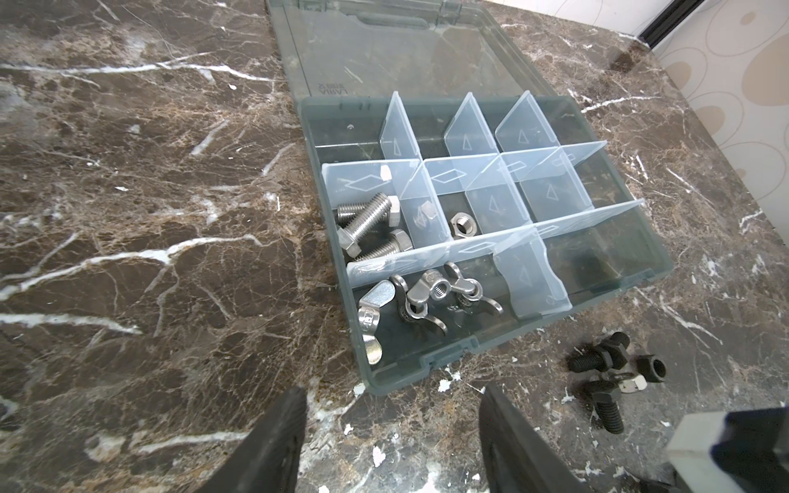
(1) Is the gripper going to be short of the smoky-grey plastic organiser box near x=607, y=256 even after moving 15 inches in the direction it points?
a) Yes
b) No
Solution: b) No
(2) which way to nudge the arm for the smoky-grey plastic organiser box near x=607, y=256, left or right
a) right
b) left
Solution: a) right
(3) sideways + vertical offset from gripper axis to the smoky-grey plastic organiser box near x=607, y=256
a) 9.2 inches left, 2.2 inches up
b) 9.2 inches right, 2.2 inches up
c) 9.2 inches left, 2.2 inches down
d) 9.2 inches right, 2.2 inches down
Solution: d) 9.2 inches right, 2.2 inches down
